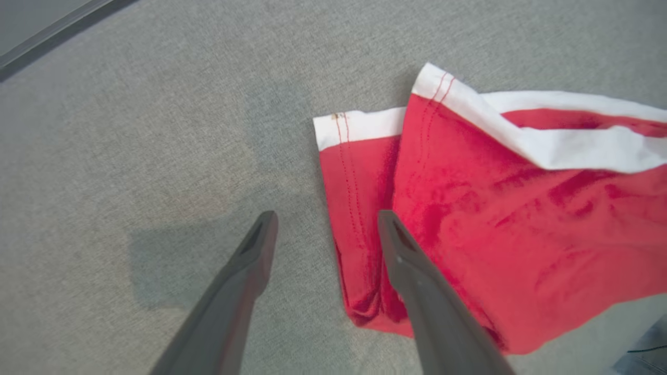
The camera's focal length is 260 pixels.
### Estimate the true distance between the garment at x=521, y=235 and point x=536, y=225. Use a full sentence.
The segment joining the garment at x=521, y=235 and point x=536, y=225 has a length of 1.3 centimetres.

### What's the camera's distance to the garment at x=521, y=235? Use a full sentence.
The camera's distance to the garment at x=521, y=235 comes out to 16.5 centimetres.

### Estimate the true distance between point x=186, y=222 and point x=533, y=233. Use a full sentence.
distance from point x=186, y=222 to point x=533, y=233 is roughly 21.7 centimetres

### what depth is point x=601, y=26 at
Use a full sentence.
The camera's distance to point x=601, y=26 comes out to 21.1 centimetres.

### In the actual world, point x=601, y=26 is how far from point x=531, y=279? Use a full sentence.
Point x=601, y=26 and point x=531, y=279 are 23.3 centimetres apart.

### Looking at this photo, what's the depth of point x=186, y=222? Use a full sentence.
Point x=186, y=222 is at a depth of 14.7 centimetres.

